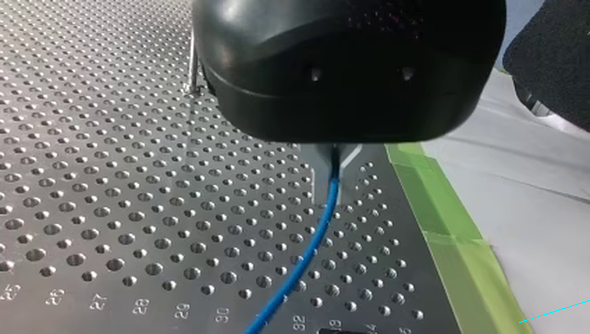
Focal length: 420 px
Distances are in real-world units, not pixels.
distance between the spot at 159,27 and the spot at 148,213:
15 inches
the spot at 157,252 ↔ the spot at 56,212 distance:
3 inches
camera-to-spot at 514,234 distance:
13 inches
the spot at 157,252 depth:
9 inches
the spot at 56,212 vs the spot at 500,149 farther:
the spot at 500,149
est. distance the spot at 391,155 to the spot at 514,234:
5 inches
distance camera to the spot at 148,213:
10 inches
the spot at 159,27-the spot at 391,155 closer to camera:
the spot at 391,155
